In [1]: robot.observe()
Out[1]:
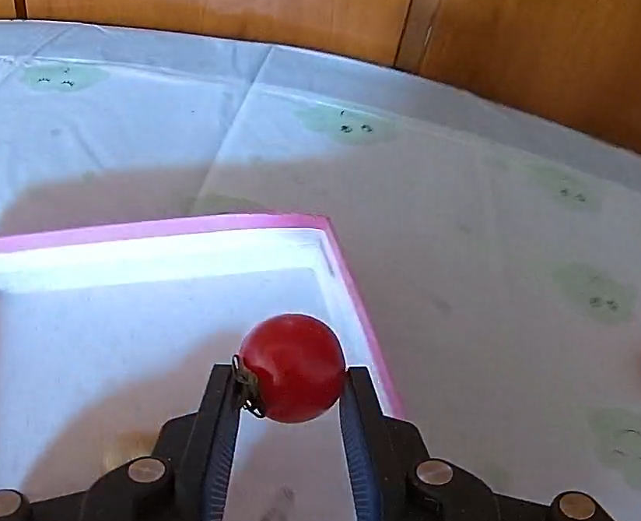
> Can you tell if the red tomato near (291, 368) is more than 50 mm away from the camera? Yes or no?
yes
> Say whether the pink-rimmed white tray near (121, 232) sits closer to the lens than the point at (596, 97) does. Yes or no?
yes
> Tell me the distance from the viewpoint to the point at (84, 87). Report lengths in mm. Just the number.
283
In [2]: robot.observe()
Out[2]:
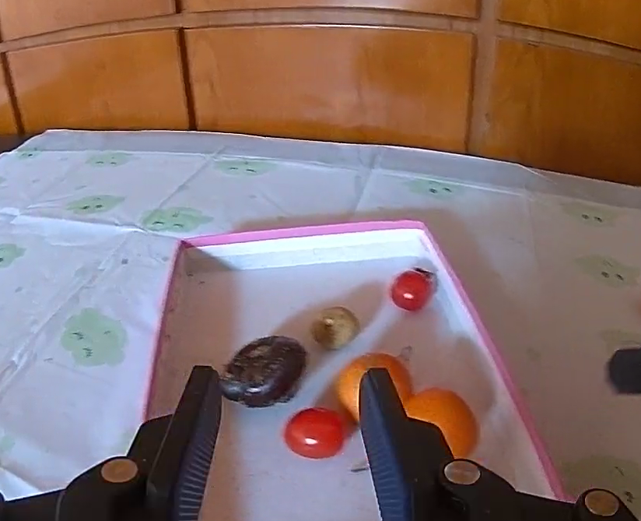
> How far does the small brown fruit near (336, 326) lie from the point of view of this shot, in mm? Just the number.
282
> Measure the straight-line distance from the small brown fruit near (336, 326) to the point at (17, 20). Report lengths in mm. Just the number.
739
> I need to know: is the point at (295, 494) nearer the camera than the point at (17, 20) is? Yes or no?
yes
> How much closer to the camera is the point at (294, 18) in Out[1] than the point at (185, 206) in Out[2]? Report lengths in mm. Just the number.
81
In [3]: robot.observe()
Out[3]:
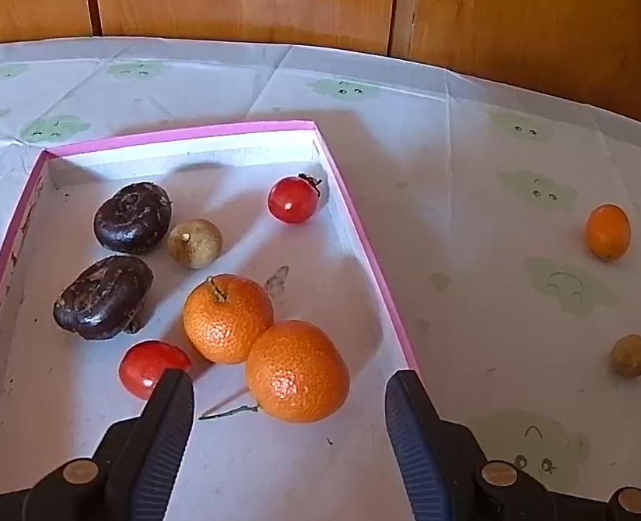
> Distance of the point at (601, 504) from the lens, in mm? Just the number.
71
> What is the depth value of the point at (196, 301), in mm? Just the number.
195
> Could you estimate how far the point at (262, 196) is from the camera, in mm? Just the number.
296
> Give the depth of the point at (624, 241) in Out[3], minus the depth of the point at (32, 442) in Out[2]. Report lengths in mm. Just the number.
51
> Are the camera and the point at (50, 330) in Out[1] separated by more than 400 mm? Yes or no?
no
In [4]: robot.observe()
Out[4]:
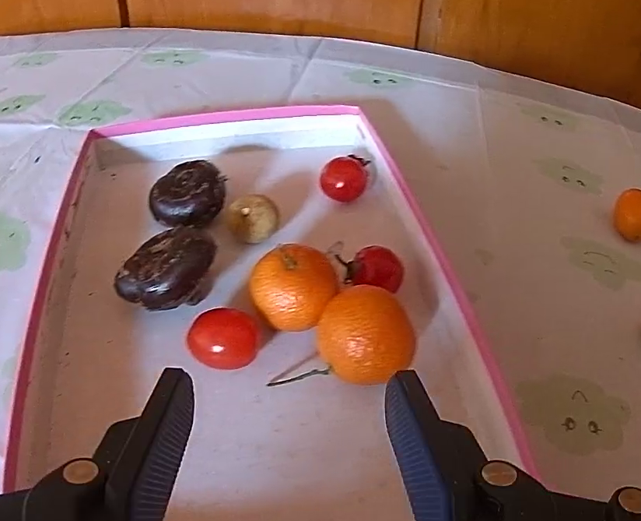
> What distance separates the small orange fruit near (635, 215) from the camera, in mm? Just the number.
288
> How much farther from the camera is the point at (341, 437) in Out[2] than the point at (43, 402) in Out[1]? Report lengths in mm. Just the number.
72
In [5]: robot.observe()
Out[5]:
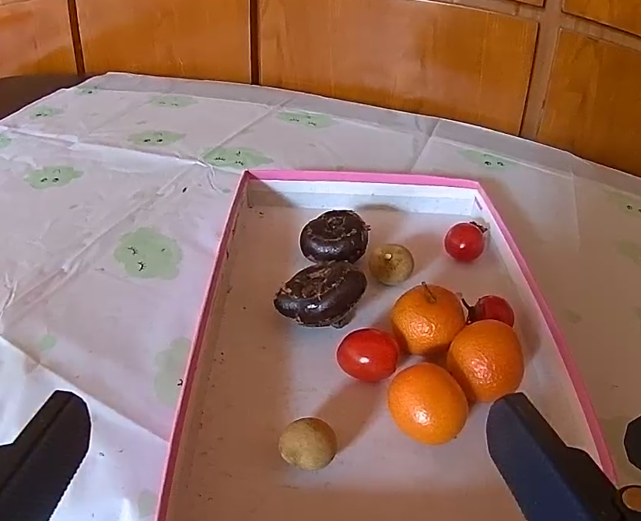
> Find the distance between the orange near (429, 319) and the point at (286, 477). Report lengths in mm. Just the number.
105
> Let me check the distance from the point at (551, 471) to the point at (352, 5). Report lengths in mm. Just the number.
589
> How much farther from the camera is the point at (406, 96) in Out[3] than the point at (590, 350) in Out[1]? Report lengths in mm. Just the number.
190
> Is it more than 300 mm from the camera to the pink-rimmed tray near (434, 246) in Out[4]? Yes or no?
no
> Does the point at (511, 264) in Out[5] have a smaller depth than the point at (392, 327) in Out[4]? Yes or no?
no
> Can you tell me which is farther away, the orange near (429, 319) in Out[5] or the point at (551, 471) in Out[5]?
orange near (429, 319) in Out[5]
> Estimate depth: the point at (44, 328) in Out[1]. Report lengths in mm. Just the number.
171
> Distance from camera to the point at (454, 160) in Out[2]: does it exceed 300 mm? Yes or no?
yes
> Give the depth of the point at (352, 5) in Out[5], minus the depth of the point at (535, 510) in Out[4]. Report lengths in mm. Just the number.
477
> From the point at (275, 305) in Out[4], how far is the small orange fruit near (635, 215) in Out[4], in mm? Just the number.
265
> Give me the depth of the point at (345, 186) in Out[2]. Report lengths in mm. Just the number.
480
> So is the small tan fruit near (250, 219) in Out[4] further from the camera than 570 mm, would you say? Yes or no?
no
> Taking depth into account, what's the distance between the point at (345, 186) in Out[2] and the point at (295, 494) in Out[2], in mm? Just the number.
328
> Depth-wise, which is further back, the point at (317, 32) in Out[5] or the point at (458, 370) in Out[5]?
point at (317, 32) in Out[5]
